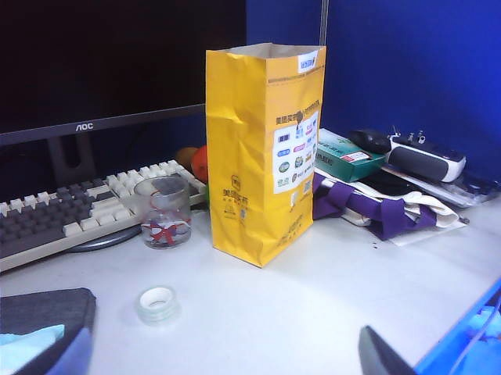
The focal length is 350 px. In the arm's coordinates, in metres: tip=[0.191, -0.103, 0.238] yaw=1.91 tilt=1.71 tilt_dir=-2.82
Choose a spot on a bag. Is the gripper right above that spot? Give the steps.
Bag: at (263, 155)
Going straight down, the gripper lands: below the picture
Offset right in the picture ≈ 0.013 m
Offset up in the picture ≈ 0.329 m
Picture right, in the arm's axes = (cos(yaw), sin(yaw)) = (cos(1.91), sin(1.91)) = (-0.333, 0.943)
Picture up, in the arm's axes = (-sin(yaw), cos(yaw)) = (-0.943, -0.333)
Move = offset right × picture right + offset up × picture up = 0.013 × (-0.333, 0.943) + 0.329 × (-0.943, -0.333) = (-0.315, -0.097) m
New position = tip + move = (0.191, -0.103) + (-0.315, -0.097) = (-0.124, -0.200) m
Distance to move = √((-0.315)² + (-0.097)²) = 0.330 m
Lined up (within 0.02 m)? 0.330 ≥ 0.02, so no
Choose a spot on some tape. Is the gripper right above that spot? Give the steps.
Tape: at (157, 303)
Going straight down, the gripper lands: below the picture
Offset right in the picture ≈ -0.124 m
Offset up in the picture ≈ 0.275 m
Picture right, in the arm's axes = (cos(yaw), sin(yaw)) = (cos(1.91), sin(1.91)) = (-0.333, 0.943)
Picture up, in the arm's axes = (-sin(yaw), cos(yaw)) = (-0.943, -0.333)
Move = offset right × picture right + offset up × picture up = -0.124 × (-0.333, 0.943) + 0.275 × (-0.943, -0.333) = (-0.218, -0.209) m
New position = tip + move = (0.191, -0.103) + (-0.218, -0.209) = (-0.027, -0.312) m
Distance to move = √((-0.218)² + (-0.209)²) = 0.302 m
Lined up (within 0.02 m)? 0.302 ≥ 0.02, so no
